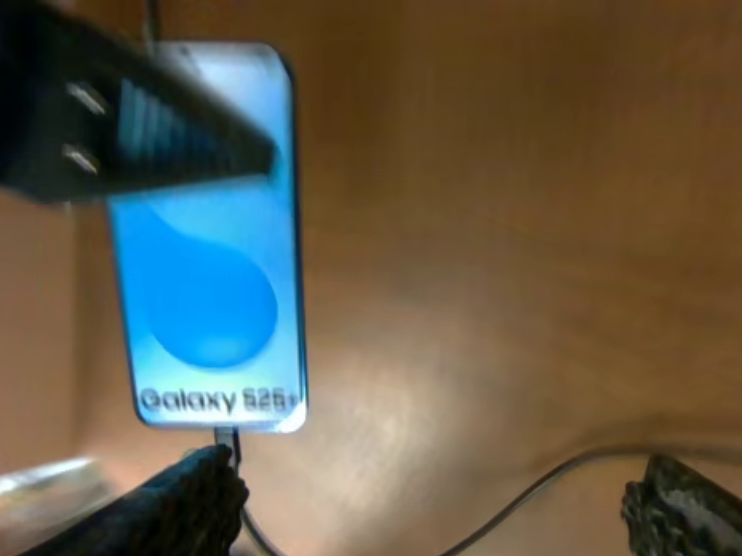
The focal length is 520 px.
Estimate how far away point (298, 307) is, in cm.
21.0
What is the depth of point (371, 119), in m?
0.37
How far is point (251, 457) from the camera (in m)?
0.50
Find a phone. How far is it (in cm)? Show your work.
Position in the image: (208, 266)
Edge pixels: (114, 243), (297, 234)
Span in the image = √((297 - 114)² + (243 - 234)²) = 183 px
Real span ≈ 7.2 cm
Depth = focal length × real span / span in the image = 520 × 7.2 / 183 = 20.5 cm
